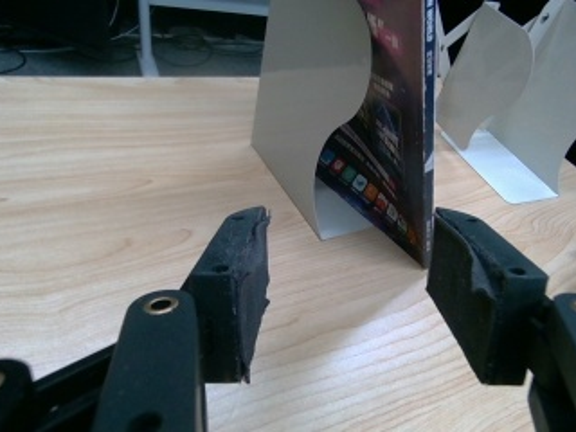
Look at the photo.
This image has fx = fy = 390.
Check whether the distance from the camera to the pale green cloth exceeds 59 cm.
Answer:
This photo doesn't show any pale green cloth.
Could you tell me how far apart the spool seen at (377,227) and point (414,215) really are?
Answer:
This photo doesn't show any spool.
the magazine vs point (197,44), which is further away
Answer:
point (197,44)
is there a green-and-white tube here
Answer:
Nope.
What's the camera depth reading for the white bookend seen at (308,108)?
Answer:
It's roughly 28.4 cm from the lens.
